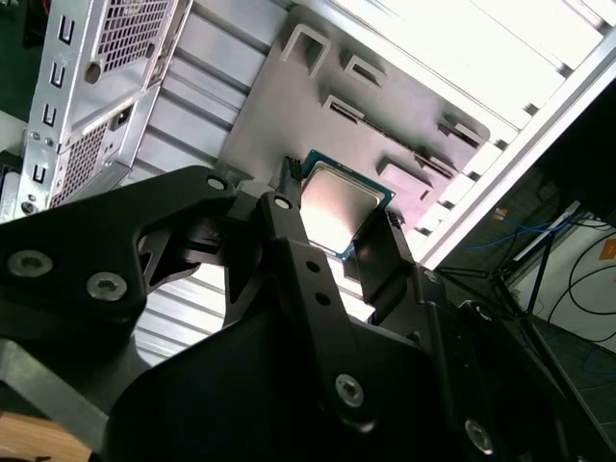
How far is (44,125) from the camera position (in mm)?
192

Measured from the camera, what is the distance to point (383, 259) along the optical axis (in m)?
0.14

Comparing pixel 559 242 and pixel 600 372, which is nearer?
pixel 559 242

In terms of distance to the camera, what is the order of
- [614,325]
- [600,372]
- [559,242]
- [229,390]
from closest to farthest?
[229,390]
[559,242]
[614,325]
[600,372]

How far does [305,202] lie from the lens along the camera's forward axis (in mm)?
146

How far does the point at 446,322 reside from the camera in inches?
3.74

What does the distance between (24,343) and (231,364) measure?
33mm

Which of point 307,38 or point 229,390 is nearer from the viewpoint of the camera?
point 229,390

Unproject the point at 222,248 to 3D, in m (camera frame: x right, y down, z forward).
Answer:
(-0.025, 0.006, 0.114)

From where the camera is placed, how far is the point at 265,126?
36.2cm

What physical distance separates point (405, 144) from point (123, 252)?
13.17 inches

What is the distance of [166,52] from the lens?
310mm

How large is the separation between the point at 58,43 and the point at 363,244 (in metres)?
0.16

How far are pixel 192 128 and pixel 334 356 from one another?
0.34 meters

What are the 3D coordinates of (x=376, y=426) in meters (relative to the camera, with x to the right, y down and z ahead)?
(0.011, 0.032, 0.061)

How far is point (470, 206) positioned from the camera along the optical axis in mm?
413

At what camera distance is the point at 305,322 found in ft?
0.24

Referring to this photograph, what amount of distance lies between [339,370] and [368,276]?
0.257 feet

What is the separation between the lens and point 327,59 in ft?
1.07

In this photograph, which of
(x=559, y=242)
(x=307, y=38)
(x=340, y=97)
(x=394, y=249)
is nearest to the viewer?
(x=394, y=249)

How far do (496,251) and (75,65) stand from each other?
5.147 feet

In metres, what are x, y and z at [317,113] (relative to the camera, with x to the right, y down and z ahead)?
(0.009, -0.108, 0.353)
